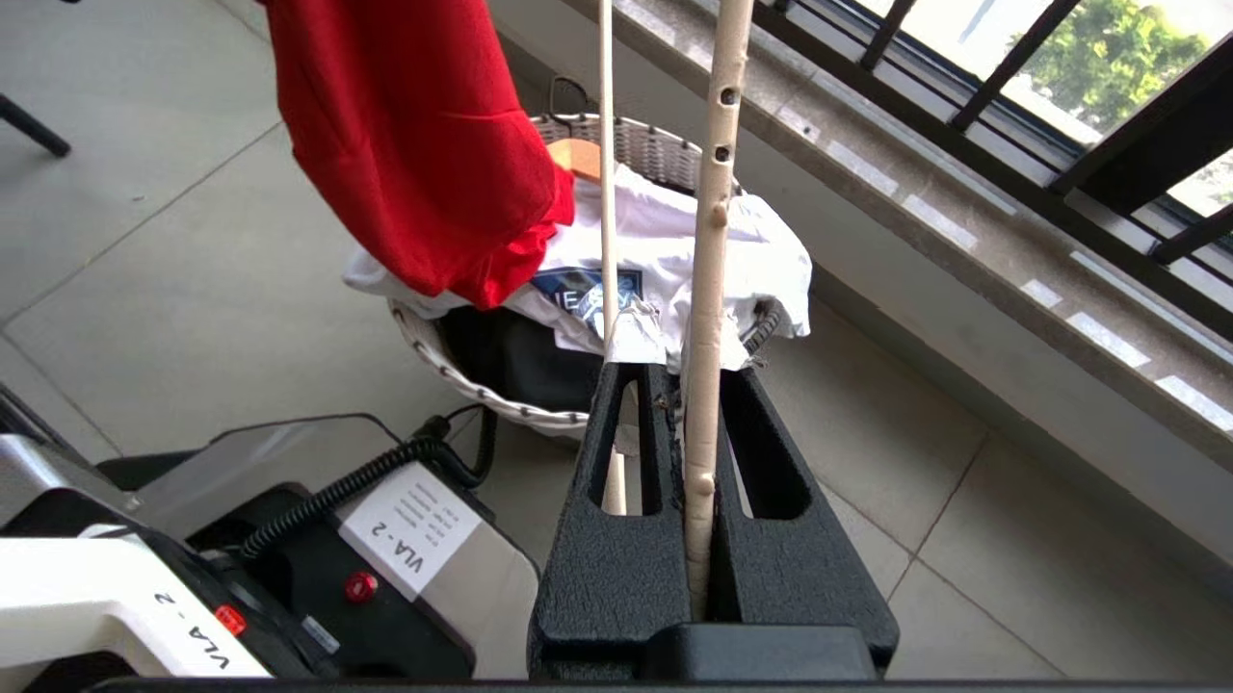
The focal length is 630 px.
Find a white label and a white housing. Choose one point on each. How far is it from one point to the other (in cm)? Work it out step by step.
White label: at (409, 530), depth ≈ 60.2 cm
White housing: at (194, 626), depth ≈ 35.8 cm
Difference in the image plane ≈ 4.6 cm
Depth difference = 60.2 - 35.8 = 24.4 cm
Straight-line distance = √(difference in the image plane² + depth difference²) = √(4.6² + 24.4²) = 24.8 cm
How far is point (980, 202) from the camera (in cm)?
76.4
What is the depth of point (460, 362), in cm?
66.3
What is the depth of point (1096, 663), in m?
0.844
